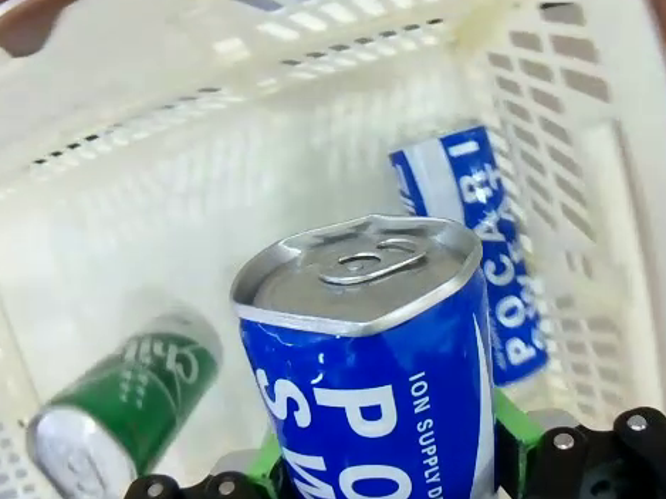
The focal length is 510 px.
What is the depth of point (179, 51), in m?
0.152
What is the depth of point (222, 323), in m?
0.292
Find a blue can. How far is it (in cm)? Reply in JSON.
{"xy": [378, 385], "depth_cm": 9.2}
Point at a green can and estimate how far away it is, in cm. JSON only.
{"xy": [128, 405], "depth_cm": 18.5}
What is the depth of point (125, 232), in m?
0.281
